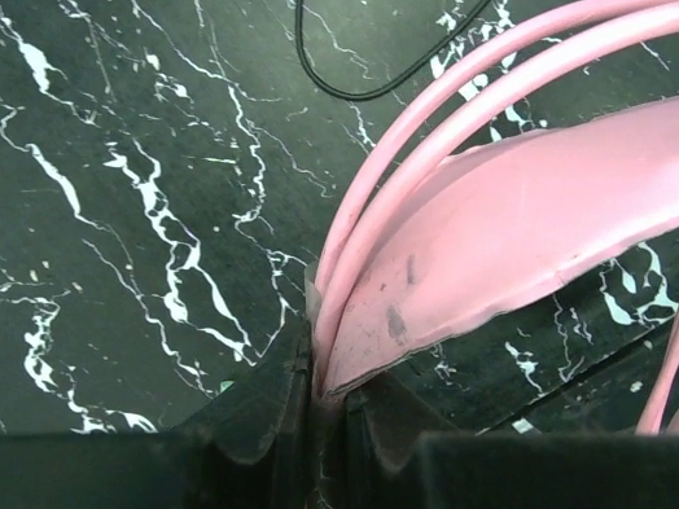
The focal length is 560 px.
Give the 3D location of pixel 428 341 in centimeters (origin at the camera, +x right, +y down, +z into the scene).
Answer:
(1.5, 1.5, 9.5)

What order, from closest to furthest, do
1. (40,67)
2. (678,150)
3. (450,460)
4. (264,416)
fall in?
(450,460) < (264,416) < (678,150) < (40,67)

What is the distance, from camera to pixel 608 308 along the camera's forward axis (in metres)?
0.342

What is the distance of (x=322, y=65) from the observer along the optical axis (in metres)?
0.315

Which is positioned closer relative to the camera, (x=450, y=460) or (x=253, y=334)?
(x=450, y=460)

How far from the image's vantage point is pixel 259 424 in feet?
0.255

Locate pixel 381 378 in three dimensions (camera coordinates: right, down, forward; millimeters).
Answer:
(7, 22, 99)

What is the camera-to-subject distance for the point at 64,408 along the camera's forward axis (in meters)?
0.373

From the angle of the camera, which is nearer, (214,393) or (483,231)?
(483,231)

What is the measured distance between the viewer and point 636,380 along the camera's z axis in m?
0.354

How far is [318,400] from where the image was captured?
0.103m

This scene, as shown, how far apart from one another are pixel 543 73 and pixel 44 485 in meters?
0.100

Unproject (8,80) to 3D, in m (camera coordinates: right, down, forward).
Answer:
(-0.192, -0.101, 0.322)

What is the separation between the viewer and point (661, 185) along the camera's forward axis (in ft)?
0.320

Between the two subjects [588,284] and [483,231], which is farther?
[588,284]

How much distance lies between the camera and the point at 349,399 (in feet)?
0.305

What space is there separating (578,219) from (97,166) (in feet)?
0.994

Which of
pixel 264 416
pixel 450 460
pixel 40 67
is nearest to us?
pixel 450 460

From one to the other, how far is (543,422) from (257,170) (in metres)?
0.244

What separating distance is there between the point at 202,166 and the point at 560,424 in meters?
0.280

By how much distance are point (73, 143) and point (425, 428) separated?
1.039 feet

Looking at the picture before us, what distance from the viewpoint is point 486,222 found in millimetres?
105

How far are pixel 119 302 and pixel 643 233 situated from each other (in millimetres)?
323
